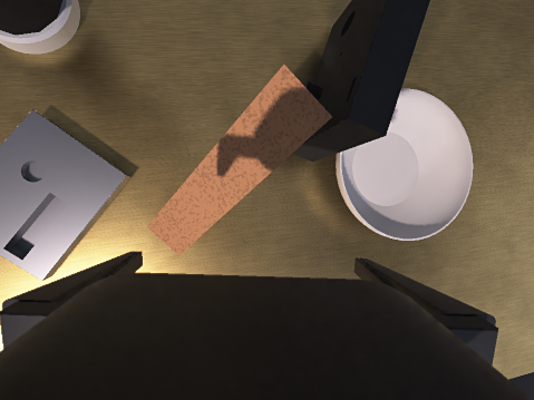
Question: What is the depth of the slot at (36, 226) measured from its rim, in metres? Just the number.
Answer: 0.014

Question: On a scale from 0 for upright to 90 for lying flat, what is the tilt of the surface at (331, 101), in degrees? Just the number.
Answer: 0

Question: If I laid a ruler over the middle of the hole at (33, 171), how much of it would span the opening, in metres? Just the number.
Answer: 0.020

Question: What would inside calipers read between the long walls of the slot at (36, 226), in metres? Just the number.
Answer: 0.019

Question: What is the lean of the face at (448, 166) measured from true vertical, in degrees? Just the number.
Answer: 45

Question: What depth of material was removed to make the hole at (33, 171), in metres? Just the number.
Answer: 0.006

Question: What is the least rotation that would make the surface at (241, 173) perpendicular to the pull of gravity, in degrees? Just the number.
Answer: 39

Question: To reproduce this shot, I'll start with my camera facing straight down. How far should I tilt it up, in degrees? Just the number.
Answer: 14

